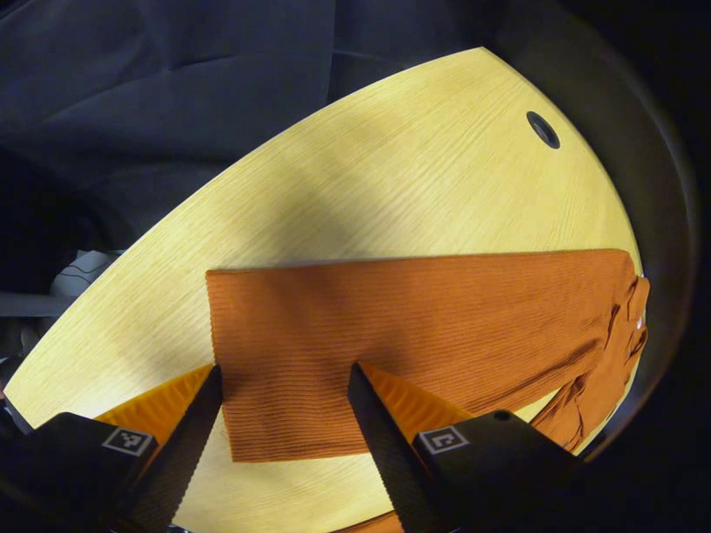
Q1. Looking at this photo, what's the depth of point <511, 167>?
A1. Around 8 inches.

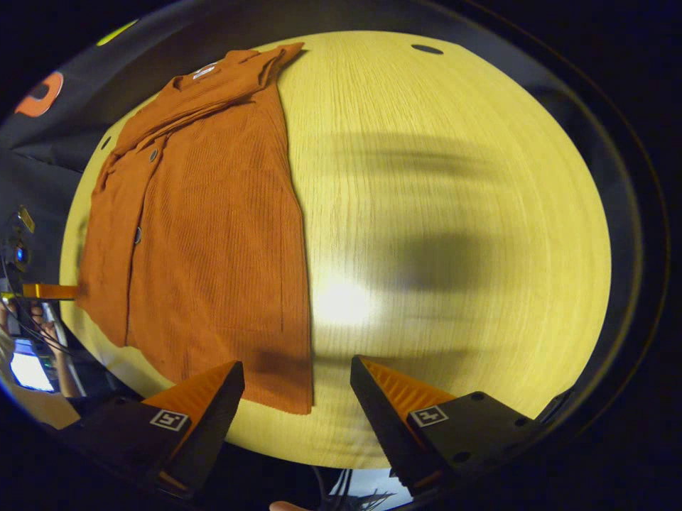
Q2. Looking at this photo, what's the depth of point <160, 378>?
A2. Around 6 inches.

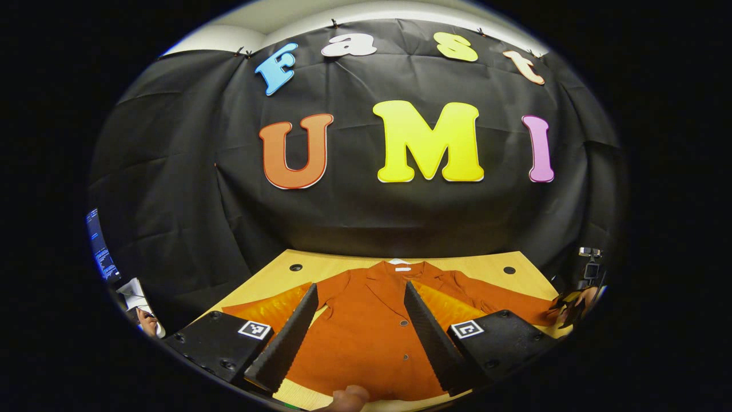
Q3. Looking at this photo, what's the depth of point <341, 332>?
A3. Around 13 inches.

